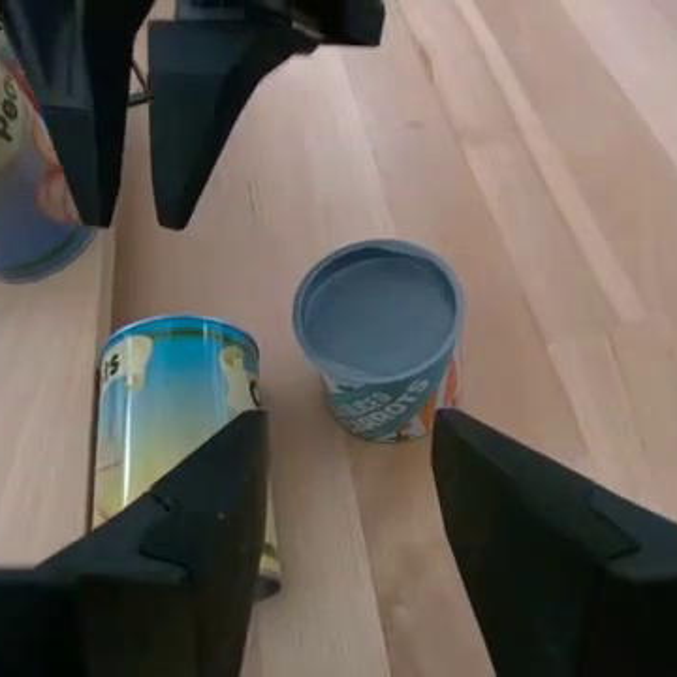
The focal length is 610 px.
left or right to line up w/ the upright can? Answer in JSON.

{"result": "right"}

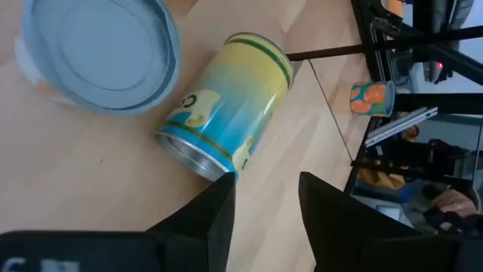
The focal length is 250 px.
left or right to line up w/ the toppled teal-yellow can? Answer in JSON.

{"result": "left"}

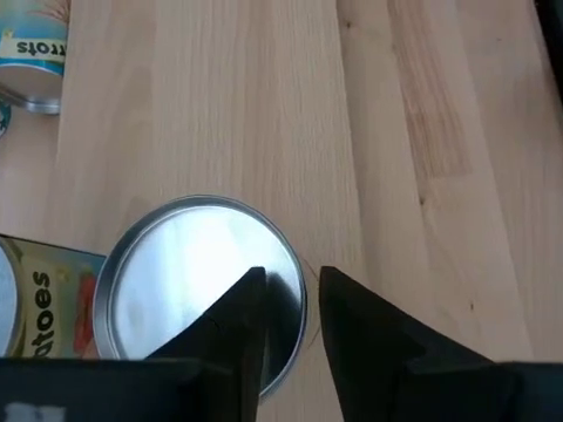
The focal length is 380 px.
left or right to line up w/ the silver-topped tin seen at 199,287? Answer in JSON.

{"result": "left"}

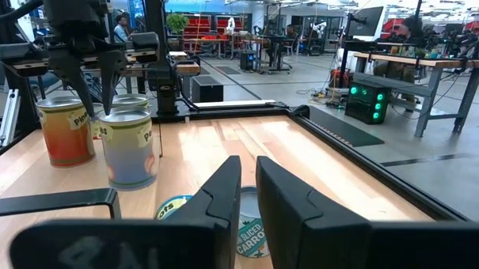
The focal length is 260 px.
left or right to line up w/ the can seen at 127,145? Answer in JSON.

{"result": "left"}

